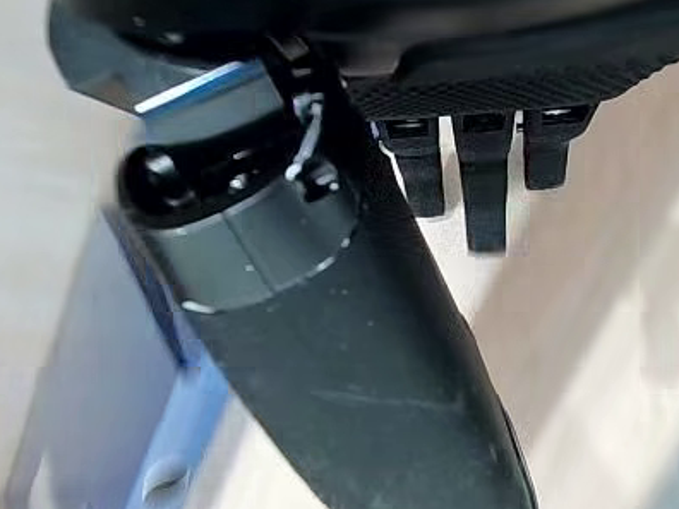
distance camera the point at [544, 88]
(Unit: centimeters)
Approximately 6.9 centimeters
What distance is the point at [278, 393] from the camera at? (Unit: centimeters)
Approximately 7.0 centimeters
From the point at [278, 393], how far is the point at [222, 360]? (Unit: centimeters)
Approximately 0.9 centimeters
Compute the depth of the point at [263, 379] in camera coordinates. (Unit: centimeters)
Approximately 6.8 centimeters
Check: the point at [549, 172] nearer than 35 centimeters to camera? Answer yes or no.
Yes
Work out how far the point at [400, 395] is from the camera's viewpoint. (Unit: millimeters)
Approximately 73 millimeters
